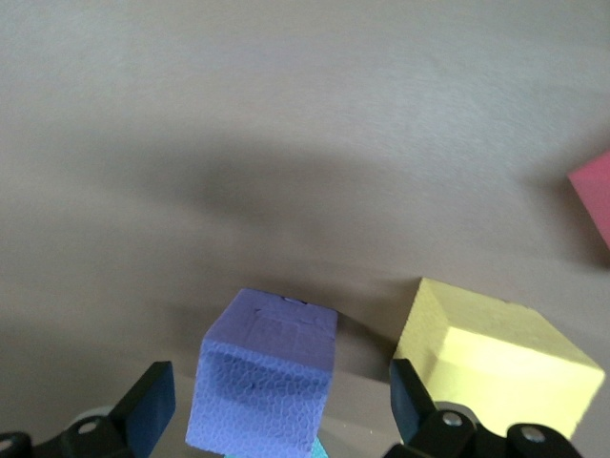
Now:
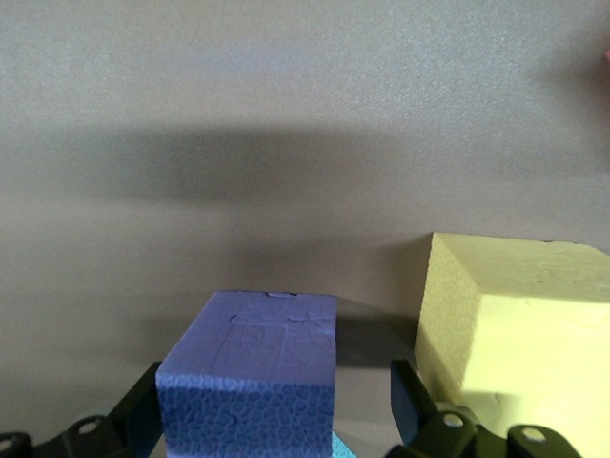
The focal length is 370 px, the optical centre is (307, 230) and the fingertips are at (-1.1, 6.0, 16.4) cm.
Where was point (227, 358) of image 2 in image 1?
[255, 338]
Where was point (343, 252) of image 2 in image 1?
[346, 277]
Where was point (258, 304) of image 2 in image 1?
[277, 304]
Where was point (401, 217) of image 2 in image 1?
[400, 259]
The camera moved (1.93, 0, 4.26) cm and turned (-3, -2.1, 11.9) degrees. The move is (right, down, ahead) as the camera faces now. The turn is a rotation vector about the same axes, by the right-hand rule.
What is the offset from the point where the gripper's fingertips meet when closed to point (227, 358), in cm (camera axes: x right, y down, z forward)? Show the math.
Match in image 1: (255, 338)
Lens distortion: small
Corrected for the turn = (255, 338) rotated by (3, 2.1, -11.9) degrees = (290, 324)
Shift in x = 290 - 227 = 63 px
Pixels from centre = 290 - 307 = -17 px
Depth = (focal length · move right - pixels from centre · move ahead) / shift = (370 · 1.93 - (-17) · 4.26) / 63 = (714.1 - (-72.42)) / 63 = 786.52 / 63 = 12.5 cm
Right of the camera = (x - centre x) · depth / focal length = (227 - 307) · 12.5 / 370 = -2.7 cm
Down from the camera = (y - centre y) · depth / focal length = (358 - 230) · 12.5 / 370 = 4.3 cm
Offset = (right, down, depth) - fingertips = (-2.7, 4.3, 12.5) - (-1.1, 6.0, 16.4) = (-1.6, -1.7, -3.9) cm
If I closed now, would that point be between the fingertips? no
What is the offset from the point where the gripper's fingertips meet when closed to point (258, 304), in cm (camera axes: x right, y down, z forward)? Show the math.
Match in image 1: (277, 304)
Lens distortion: small
Corrected for the turn = (277, 304) rotated by (3, 2.1, -11.9) degrees = (304, 287)
Shift in x = 304 - 258 = 46 px
Pixels from centre = 304 - 307 = -3 px
Depth = (focal length · move right - pixels from centre · move ahead) / shift = (370 · 1.93 - (-3) · 4.26) / 46 = (714.1 - (-12.78)) / 46 = 726.88 / 46 = 15.8 cm
Right of the camera = (x - centre x) · depth / focal length = (258 - 307) · 15.8 / 370 = -2.1 cm
Down from the camera = (y - centre y) · depth / focal length = (304 - 230) · 15.8 / 370 = 3.2 cm
Offset = (right, down, depth) - fingertips = (-2.1, 3.2, 15.8) - (-1.1, 6.0, 16.4) = (-1.0, -2.8, -0.6) cm
If I closed now, would that point be between the fingertips? no
